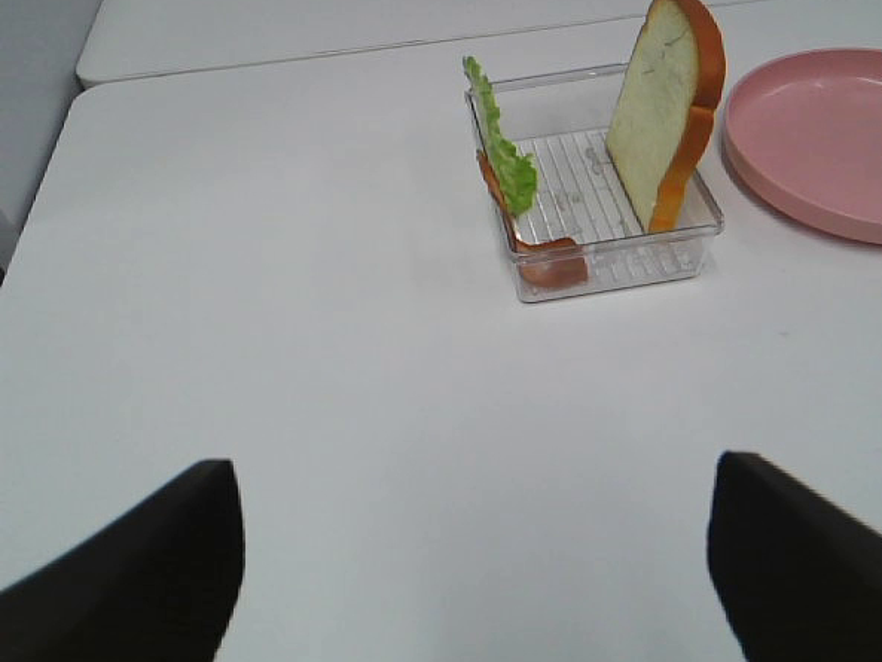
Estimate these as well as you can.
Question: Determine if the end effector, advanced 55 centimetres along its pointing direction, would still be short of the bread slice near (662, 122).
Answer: no

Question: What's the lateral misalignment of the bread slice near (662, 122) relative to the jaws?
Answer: 0.126 metres to the right

